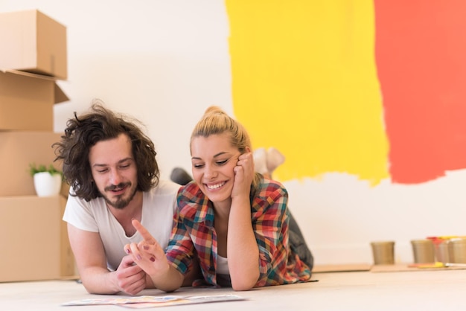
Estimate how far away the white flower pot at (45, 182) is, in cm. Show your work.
Endpoints: (33, 182), (61, 182)
Physical span ≈ 12.7 cm
Apparent span = 61 − 33 = 28 px
Focal length ≈ 620 px
Distance from the camera = focal length × physical span / apparent span = 620 × 12.7 / 28 = 281.2 cm
